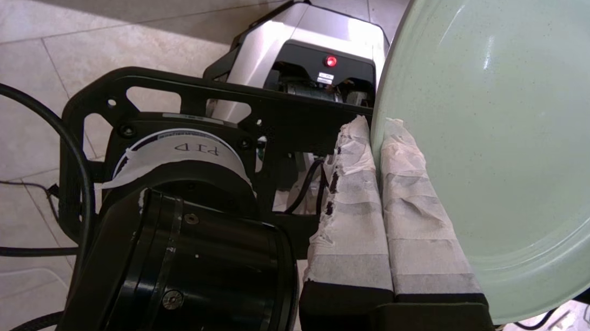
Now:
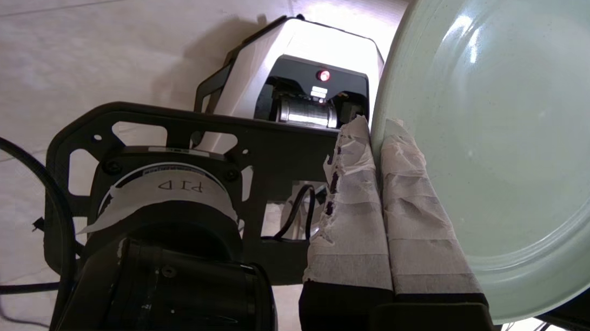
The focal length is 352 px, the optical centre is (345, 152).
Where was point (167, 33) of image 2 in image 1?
hidden
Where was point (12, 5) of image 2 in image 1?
[136, 11]
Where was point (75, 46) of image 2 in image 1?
[183, 48]
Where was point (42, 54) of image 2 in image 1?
[155, 55]
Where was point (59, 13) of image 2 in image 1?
[173, 18]
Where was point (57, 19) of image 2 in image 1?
[170, 24]
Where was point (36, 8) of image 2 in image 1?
[155, 14]
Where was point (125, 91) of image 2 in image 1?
hidden
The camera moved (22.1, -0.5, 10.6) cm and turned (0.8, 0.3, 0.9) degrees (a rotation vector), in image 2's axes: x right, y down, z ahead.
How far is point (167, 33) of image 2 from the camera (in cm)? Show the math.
Same point in image 1: hidden, so can't triangulate
Estimated depth ≈ 93.5 cm
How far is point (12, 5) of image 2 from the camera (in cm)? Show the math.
Same point in image 1: (136, 11)
Lens distortion: small
Corrected for the turn = (136, 11) rotated by (-0.8, -0.3, -0.9) degrees = (132, 20)
Shift in x = 132 - 12 = 120 px
Pixels from centre = 132 - 345 = -213 px
Depth = (focal length * move right - pixels from centre * move ahead) / shift = (352 * 22.1 - (-213) * 10.6) / 120 = (7779.2 - (-2257.8)) / 120 = 10037 / 120 = 83.6 cm
